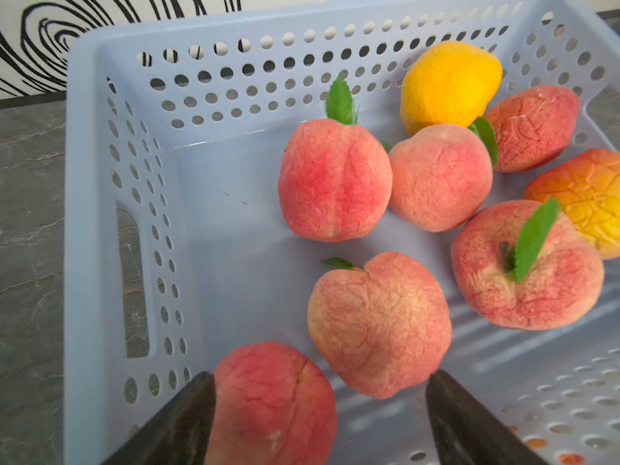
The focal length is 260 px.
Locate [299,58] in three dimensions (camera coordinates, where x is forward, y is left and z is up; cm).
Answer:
(18.7, 0.7, 11.6)

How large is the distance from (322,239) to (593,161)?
17.9cm

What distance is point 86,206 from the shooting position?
111mm

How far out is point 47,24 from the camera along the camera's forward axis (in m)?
0.227

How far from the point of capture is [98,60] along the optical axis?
0.146 meters

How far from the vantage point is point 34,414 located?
15.3cm

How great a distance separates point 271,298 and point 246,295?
0.056 ft

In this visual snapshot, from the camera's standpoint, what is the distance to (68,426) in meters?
0.085

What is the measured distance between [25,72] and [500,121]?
1.349ft

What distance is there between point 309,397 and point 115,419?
2.71 inches

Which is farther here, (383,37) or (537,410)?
(383,37)

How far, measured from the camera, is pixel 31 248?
186mm

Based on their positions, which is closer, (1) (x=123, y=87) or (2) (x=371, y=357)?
(2) (x=371, y=357)

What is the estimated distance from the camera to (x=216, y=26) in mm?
158

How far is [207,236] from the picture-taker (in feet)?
0.629

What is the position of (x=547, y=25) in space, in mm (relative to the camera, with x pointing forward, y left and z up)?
(202, -191, 155)

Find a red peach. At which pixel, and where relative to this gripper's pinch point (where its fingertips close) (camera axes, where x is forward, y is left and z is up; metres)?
(272,402), offset (0.013, 0.019, -0.014)

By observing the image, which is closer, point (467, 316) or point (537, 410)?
point (537, 410)
